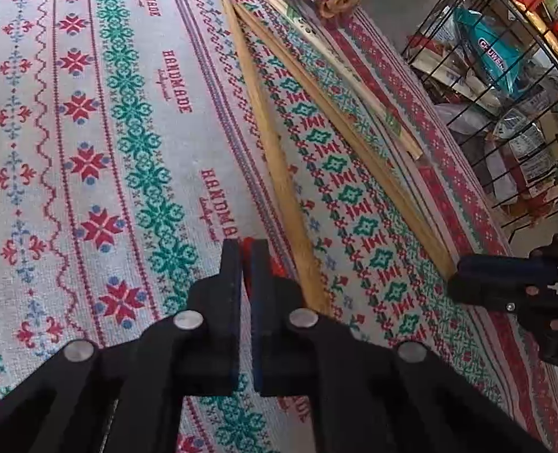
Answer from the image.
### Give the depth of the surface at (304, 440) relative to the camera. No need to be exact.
about 119 millimeters

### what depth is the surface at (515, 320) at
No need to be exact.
about 187 millimeters

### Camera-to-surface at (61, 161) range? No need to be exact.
about 117 millimeters

